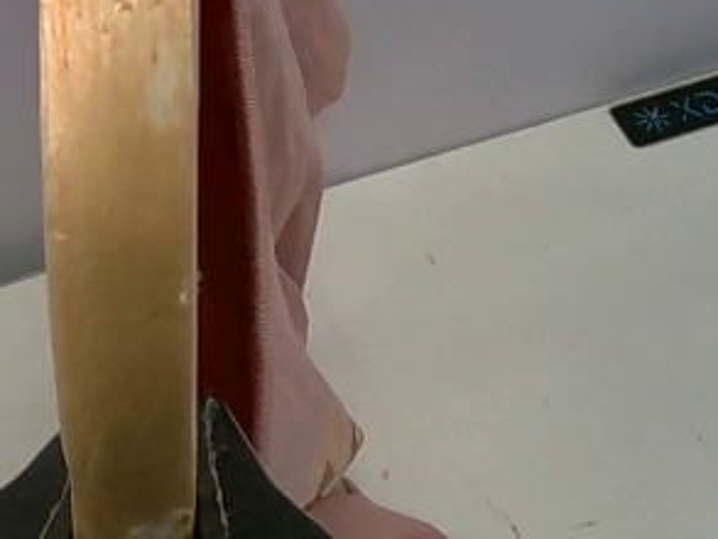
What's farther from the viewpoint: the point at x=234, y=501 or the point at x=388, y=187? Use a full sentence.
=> Looking at the point at x=234, y=501 and the point at x=388, y=187, the one further back is the point at x=388, y=187.
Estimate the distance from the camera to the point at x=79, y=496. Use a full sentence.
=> The point at x=79, y=496 has a depth from the camera of 3.6 inches.
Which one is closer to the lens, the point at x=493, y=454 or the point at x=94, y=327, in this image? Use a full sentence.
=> For the point at x=493, y=454 versus the point at x=94, y=327, closer to the camera is the point at x=94, y=327.
